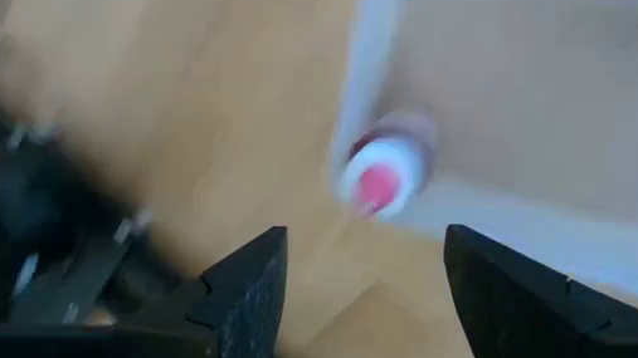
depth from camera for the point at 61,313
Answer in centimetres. About 32.2 cm.
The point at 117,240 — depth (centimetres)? Around 29.9 cm.
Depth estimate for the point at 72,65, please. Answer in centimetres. About 29.5 cm.
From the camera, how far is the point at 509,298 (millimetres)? Estimated at 74 mm.
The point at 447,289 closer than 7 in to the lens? No
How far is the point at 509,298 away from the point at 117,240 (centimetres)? The distance is about 29.1 cm.
